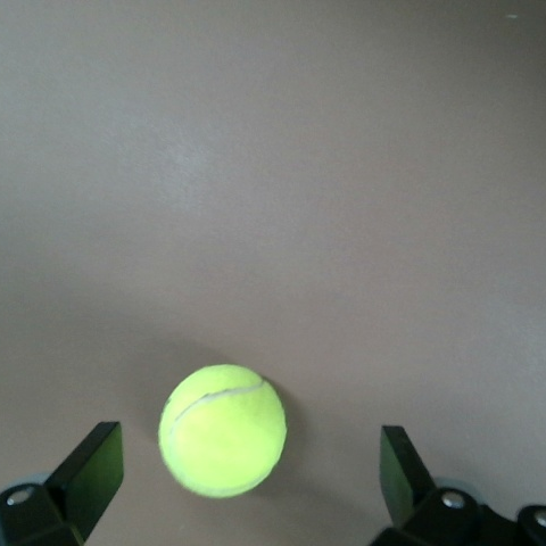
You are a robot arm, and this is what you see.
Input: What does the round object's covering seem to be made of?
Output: fuzzy felt
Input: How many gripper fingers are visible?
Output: two
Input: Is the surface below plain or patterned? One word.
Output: Plain
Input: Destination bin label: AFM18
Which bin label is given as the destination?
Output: AFM18
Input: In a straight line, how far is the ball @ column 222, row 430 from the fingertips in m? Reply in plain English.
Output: From the end effector fingertips to the ball @ column 222, row 430 it is 0.054 m.
